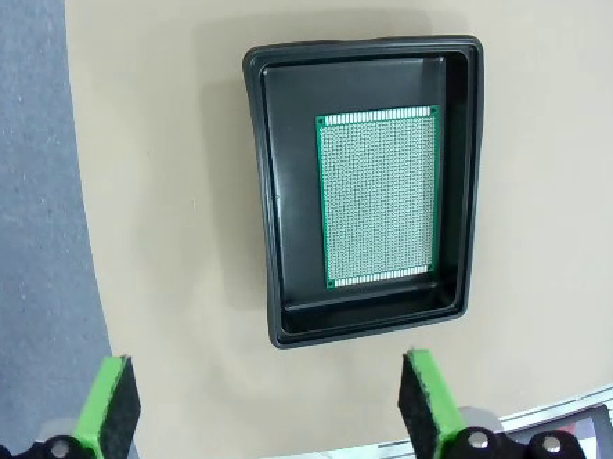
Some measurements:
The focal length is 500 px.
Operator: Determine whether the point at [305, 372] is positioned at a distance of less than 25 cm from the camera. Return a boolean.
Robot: False
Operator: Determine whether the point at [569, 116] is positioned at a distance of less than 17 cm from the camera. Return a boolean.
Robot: False
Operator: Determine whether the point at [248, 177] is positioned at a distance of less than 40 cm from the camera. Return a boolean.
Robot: True
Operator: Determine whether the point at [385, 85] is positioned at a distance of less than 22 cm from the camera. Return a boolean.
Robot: False
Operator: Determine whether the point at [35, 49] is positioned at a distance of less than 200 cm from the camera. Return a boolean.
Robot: True
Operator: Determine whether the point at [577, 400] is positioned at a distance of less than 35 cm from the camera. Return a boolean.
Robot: False
